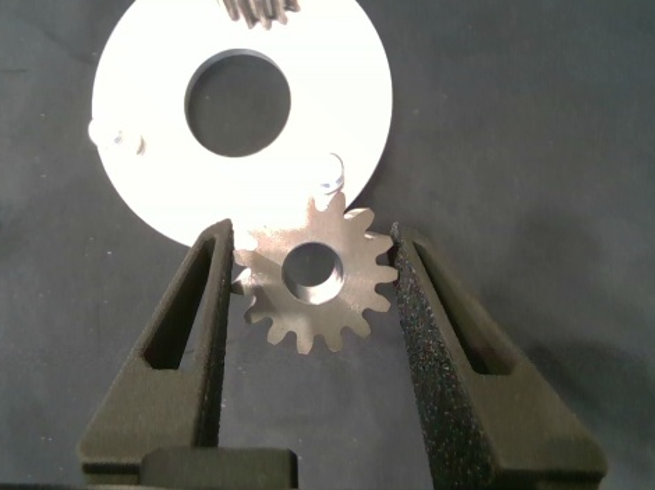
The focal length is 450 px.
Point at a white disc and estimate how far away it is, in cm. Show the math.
Position in the image: (187, 187)
Edges: (94, 122), (389, 122)
Size in the image = 389 - 94 = 295 px
Real size ≈ 13.5 cm
Depth = focal length * real size / size in the image = 450 * 13.5 / 295 = 20.6 cm
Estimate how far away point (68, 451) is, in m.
0.22
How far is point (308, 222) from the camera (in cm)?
10.8
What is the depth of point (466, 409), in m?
0.07
